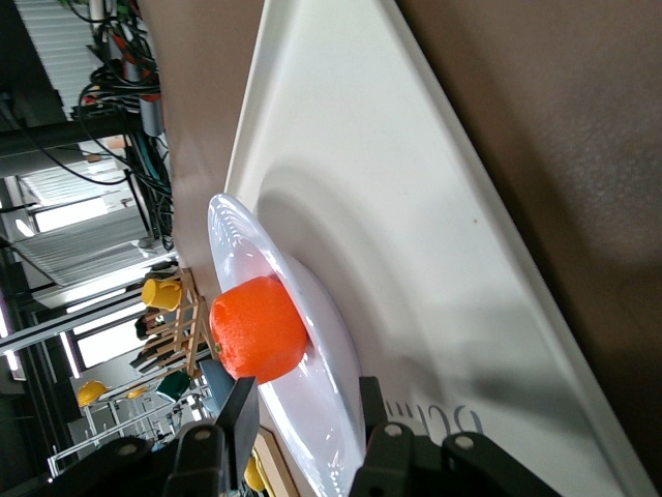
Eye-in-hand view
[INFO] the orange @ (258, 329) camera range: 230 millimetres
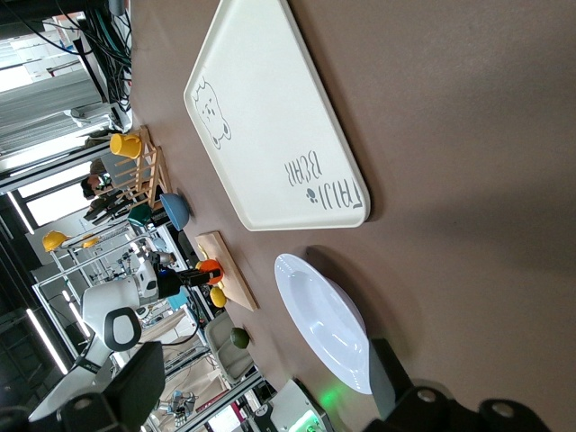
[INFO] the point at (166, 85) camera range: 711 millimetres
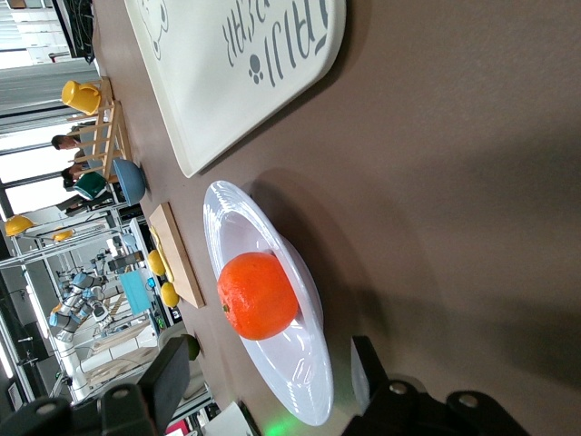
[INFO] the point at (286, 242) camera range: 285 millimetres
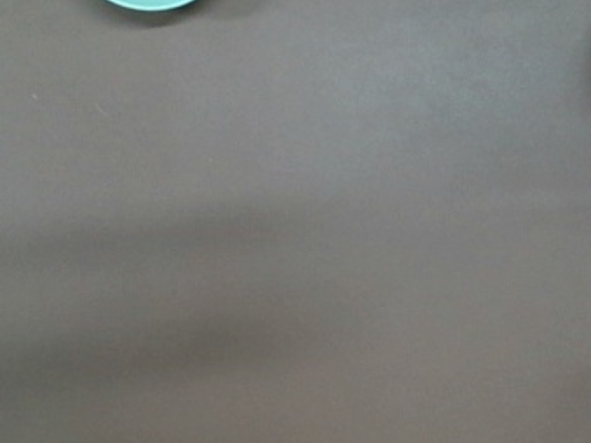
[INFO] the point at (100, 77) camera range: 553 millimetres
